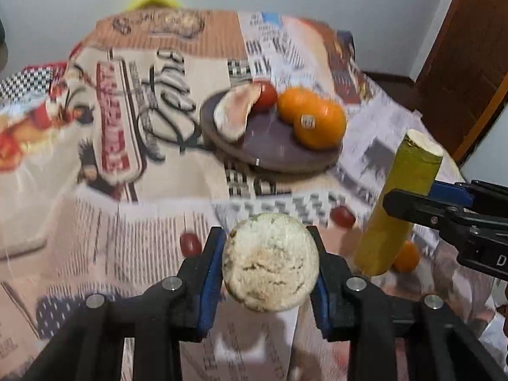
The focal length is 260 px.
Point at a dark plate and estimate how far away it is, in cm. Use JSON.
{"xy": [268, 144], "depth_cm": 33.7}
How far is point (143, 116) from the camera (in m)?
0.322
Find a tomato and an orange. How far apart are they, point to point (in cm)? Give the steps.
Tomato: pixel (265, 102), depth ≈ 37.0 cm
Orange: pixel (406, 260), depth ≈ 23.0 cm
Offset in the image plane ≈ 23.7 cm
Depth offset = 37.0 - 23.0 = 14.0 cm
Distance = √(offset in the image plane² + depth offset²) = √(23.7² + 14.0²) = 27.5 cm
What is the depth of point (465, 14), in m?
1.323
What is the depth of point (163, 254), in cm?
21.3
